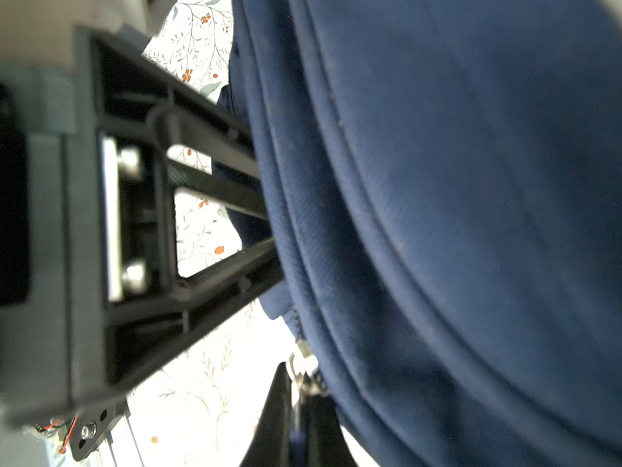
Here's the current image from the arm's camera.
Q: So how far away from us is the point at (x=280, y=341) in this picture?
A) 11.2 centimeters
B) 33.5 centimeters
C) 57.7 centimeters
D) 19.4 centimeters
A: D
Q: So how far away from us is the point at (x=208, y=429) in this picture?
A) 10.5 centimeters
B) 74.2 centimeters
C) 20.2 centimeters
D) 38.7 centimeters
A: C
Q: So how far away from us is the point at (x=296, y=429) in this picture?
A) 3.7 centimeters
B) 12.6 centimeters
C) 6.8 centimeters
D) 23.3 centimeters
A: C
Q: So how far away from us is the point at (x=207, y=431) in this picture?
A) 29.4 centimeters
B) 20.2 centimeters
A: B
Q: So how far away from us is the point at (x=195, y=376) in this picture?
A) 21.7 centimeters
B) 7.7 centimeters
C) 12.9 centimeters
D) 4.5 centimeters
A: A
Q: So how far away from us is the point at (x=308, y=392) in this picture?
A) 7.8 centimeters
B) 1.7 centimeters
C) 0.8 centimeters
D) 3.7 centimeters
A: A
